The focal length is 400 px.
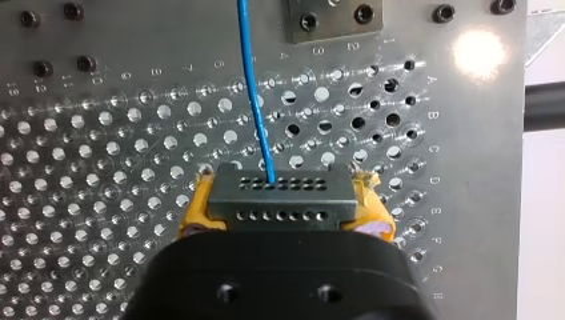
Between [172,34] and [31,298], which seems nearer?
[172,34]

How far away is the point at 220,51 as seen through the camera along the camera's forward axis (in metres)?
0.248

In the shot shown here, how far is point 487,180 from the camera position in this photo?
262mm

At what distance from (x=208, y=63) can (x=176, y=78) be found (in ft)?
0.075

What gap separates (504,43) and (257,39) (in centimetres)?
14.7

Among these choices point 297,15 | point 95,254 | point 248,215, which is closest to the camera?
point 248,215

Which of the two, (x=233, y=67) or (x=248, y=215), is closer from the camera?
(x=248, y=215)

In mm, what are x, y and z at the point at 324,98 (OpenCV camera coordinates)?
(26, -47, 256)

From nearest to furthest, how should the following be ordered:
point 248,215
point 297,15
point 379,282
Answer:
point 379,282, point 248,215, point 297,15

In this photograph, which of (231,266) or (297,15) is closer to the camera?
(231,266)

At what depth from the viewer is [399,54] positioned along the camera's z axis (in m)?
0.247

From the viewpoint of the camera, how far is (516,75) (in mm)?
242

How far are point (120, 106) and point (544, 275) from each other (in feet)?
1.054

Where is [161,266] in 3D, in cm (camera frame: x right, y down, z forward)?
(-2.4, 1.9, 8.0)

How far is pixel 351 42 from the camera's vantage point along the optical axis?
24.5 centimetres

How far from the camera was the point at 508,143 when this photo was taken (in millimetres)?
254

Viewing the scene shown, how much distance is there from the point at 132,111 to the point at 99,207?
0.245 feet

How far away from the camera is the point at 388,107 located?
0.842 feet

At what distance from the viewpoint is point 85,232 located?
289 mm

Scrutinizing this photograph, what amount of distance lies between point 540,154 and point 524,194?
0.030 meters

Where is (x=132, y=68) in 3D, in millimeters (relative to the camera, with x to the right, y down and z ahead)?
(-96, -65, 255)

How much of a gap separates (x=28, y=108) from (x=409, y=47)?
0.823 feet

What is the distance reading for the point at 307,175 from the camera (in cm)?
12.1
